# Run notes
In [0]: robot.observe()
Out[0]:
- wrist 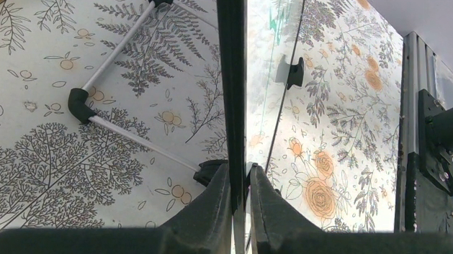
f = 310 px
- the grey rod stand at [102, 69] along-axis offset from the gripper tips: 10 cm
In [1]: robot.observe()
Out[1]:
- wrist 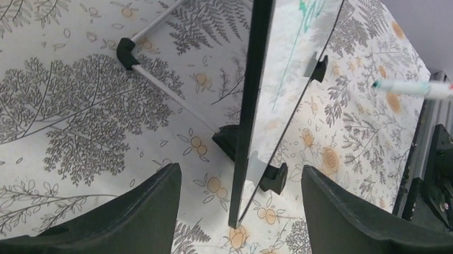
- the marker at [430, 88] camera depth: 17 cm
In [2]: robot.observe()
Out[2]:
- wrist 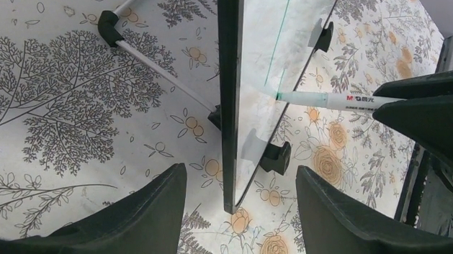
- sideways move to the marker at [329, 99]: right by 5 cm
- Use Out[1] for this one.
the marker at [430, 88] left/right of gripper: right
